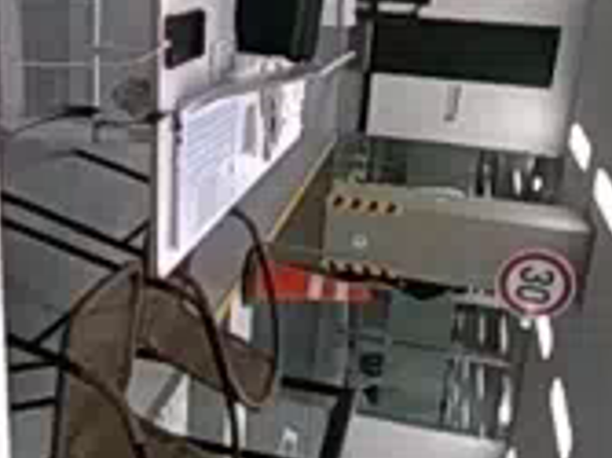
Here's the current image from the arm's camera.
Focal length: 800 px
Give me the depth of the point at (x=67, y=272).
Roughly 8 ft.
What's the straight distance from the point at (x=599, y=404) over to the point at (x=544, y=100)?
Roughly 13 ft.
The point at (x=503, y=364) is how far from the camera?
Roughly 32 ft.
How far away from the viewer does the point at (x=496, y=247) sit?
Roughly 27 ft.
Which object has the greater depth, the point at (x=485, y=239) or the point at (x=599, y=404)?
The point at (x=485, y=239).
